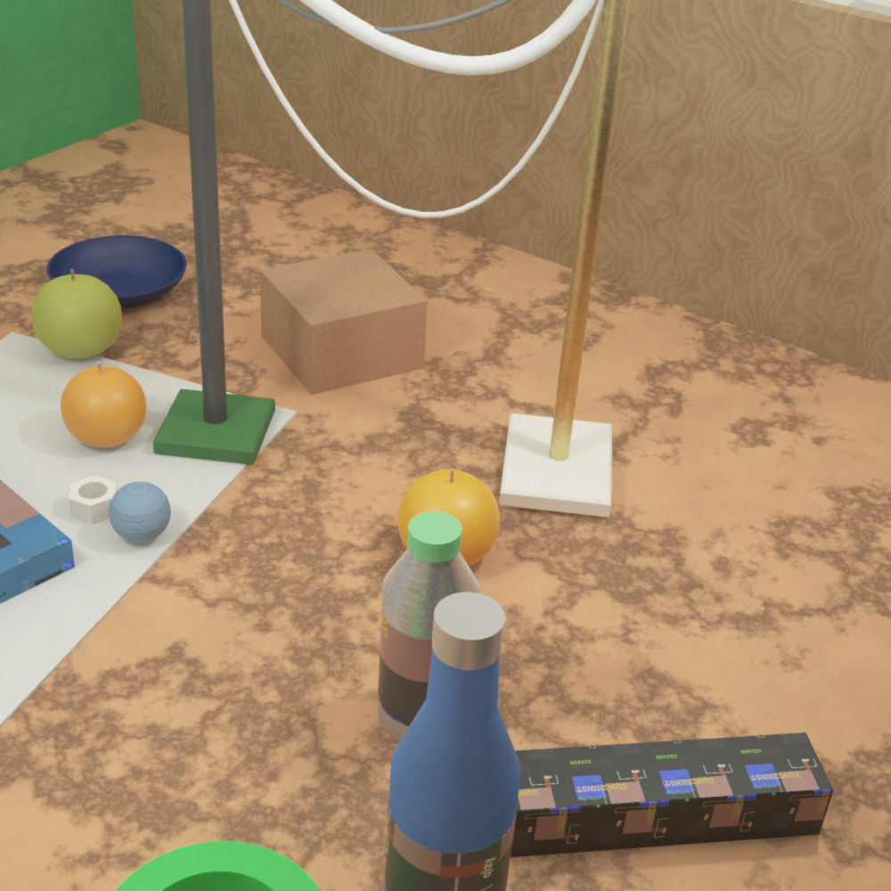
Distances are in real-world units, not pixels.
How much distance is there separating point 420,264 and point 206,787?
27.06 inches

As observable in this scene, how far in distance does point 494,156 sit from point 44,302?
47.7cm

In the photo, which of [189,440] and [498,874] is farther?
[189,440]

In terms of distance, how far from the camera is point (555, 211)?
133.1 centimetres

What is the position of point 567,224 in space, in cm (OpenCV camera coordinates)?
(12.0, -21.9, 133.0)

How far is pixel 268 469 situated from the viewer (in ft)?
3.407

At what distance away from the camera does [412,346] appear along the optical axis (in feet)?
3.791

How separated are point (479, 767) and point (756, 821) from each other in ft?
0.799

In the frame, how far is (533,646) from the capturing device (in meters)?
0.891

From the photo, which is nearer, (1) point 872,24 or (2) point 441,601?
(2) point 441,601

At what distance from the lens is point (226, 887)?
68.0cm

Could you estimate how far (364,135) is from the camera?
56.17 inches

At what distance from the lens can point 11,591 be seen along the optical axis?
2.929 feet

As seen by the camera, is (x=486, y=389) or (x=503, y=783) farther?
(x=486, y=389)

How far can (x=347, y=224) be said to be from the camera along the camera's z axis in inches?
55.36

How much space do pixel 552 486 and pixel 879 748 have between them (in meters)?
0.304

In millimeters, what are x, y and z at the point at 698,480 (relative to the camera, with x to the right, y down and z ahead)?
(199, 28, 1059)
